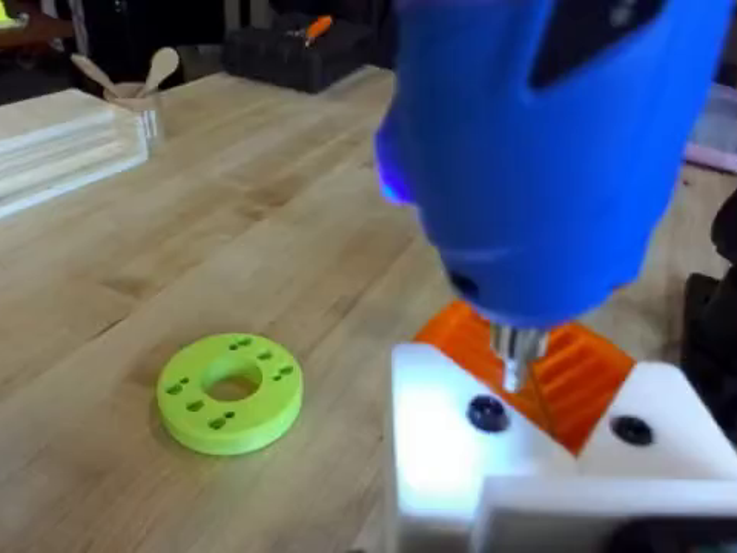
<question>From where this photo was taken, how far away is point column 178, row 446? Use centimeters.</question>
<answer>Around 34.0 cm.</answer>
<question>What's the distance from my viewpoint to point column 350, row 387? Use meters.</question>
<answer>Around 0.393 m.</answer>
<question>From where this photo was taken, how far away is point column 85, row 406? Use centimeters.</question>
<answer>Around 35.7 cm.</answer>
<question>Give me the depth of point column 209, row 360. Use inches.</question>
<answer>Around 14.6 in.</answer>
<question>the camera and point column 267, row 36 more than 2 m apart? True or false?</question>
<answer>False.</answer>
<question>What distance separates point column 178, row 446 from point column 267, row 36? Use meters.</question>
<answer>Around 0.734 m.</answer>
